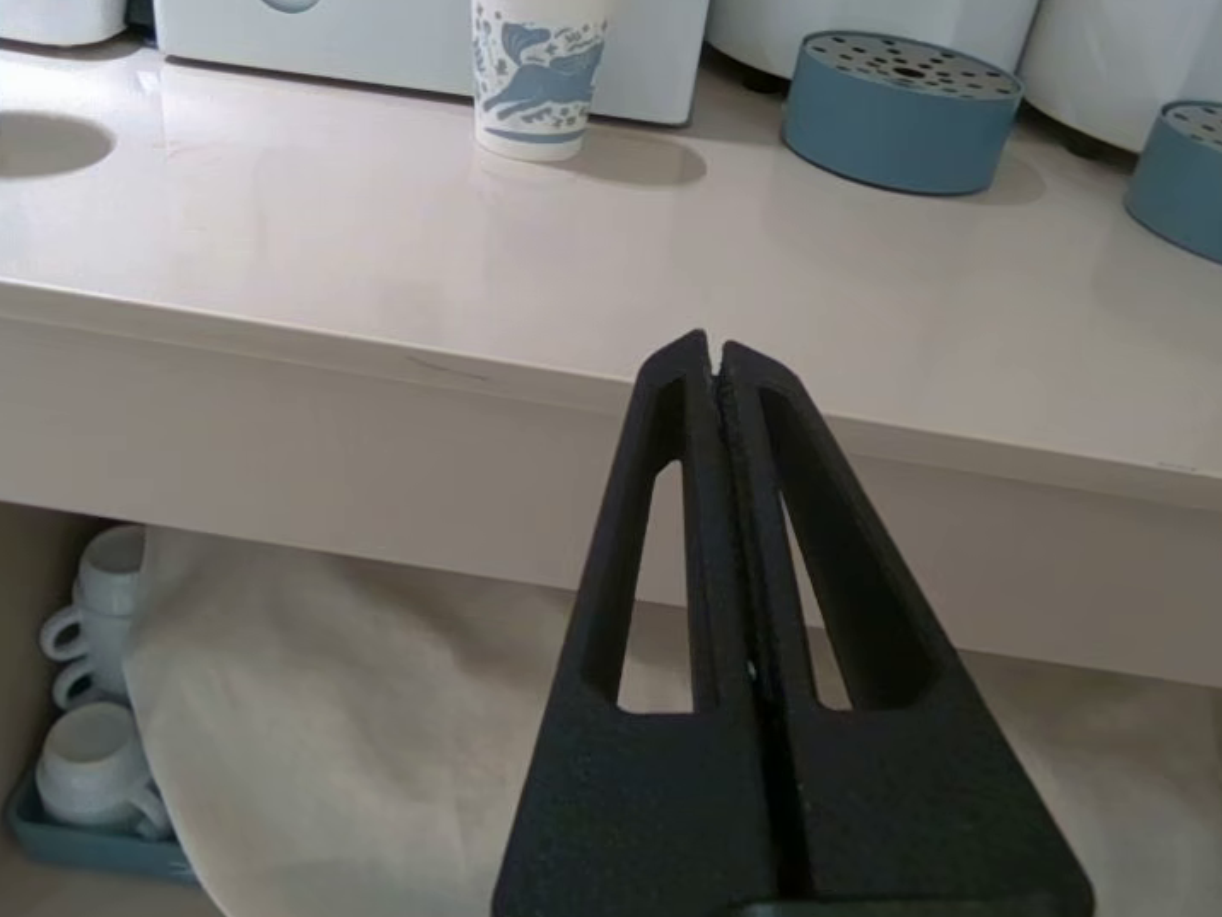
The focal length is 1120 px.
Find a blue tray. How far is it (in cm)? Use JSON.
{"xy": [67, 847], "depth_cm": 71.7}
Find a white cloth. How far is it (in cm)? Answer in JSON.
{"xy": [340, 677], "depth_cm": 67.8}
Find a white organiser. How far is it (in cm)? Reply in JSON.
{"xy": [379, 36], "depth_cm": 56.5}
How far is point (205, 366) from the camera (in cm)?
38.6
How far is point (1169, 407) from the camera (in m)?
0.414
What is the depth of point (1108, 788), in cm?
66.4
